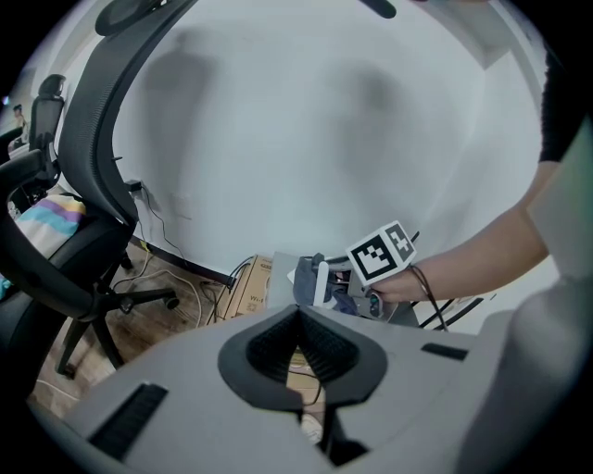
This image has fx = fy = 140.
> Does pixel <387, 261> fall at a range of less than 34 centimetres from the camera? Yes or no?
yes
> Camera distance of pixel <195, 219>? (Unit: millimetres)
About 451 millimetres.
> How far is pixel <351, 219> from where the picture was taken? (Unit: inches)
Roughly 16.6 inches from the viewpoint.
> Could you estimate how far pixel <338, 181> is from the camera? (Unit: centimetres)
36.1 centimetres.
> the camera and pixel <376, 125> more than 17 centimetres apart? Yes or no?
yes
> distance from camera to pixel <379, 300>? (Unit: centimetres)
It's roughly 20.8 centimetres from the lens.
